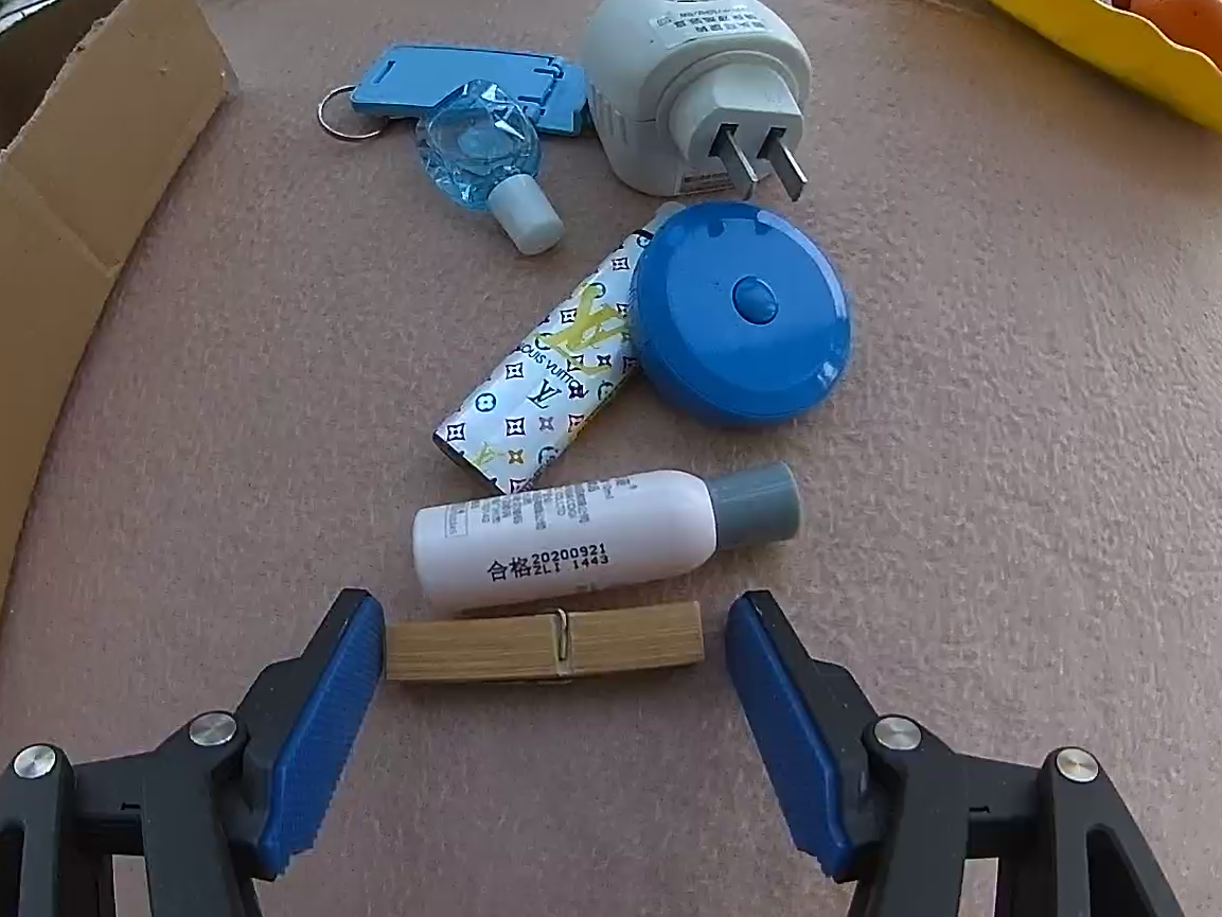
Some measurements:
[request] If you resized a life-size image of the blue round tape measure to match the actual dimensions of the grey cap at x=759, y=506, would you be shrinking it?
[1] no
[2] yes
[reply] [2] yes
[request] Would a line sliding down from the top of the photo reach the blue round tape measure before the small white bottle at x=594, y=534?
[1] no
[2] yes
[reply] [2] yes
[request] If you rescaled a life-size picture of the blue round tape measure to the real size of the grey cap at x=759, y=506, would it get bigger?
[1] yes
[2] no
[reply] [2] no
